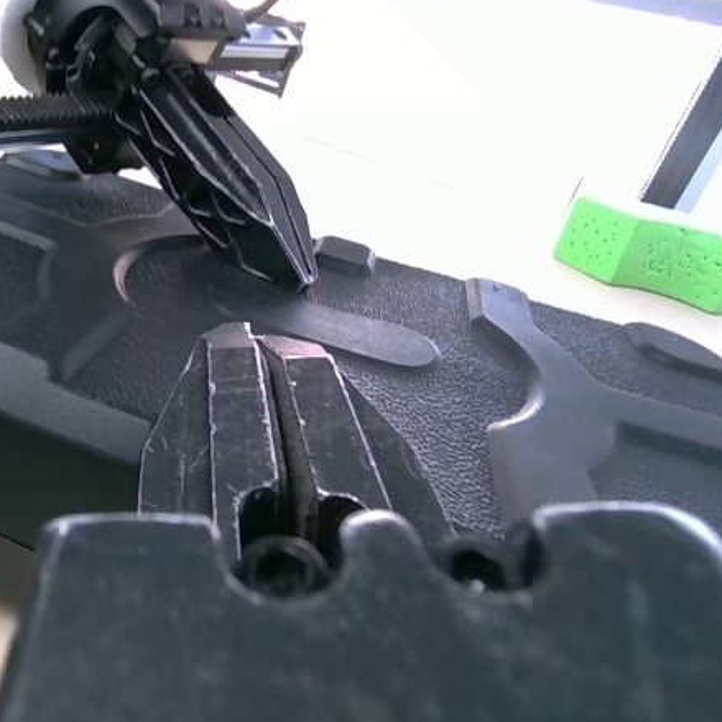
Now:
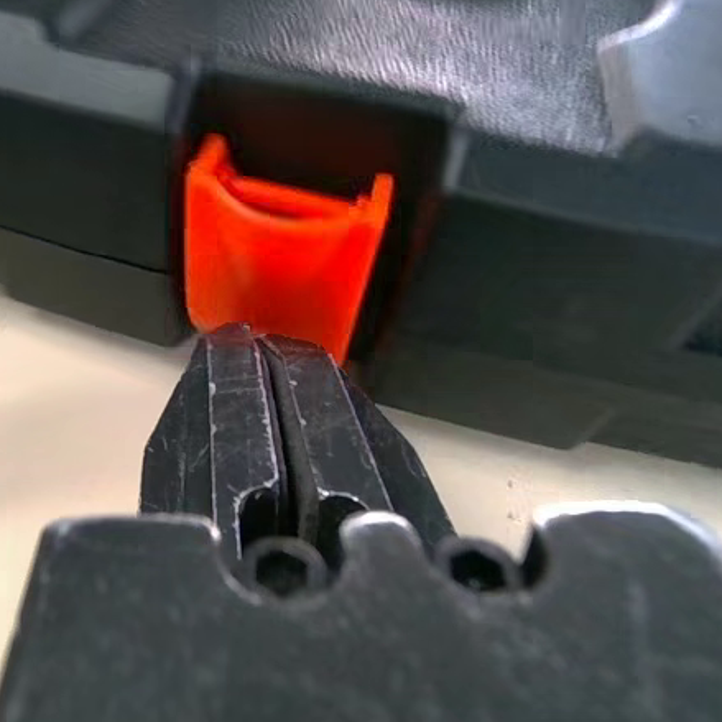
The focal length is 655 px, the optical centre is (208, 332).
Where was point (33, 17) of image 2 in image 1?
[41, 356]
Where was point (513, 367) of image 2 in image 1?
hidden
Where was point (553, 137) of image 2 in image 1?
[455, 514]
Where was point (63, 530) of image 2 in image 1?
on the gripper
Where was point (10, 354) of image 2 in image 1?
out of view
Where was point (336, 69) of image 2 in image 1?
hidden
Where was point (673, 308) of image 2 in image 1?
hidden
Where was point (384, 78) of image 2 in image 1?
hidden
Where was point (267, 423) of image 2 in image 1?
on the gripper
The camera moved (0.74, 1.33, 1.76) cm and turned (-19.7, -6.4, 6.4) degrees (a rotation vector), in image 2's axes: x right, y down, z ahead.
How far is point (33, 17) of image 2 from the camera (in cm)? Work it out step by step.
Same point in image 1: (41, 356)
Lens distortion: small
Without the rotation = (41, 356) rotated by (19.7, 6.4, -6.4) degrees = (103, 142)
Disparity in y = 142 − 17 = 125 px
Pixels from centre = 142 − 332 = -190 px
Depth = (focal length × move down − pixels from centre × move ahead) / disparity = (655 × 1.33 − (-190) × 1.76) / 125 = (871.15 − (-334.4)) / 125 = 1205.55 / 125 = 9.6 cm
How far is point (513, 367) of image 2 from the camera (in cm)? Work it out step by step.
Same point in image 1: hidden, so can't triangulate
Depth by eye ≈ 10.1 cm
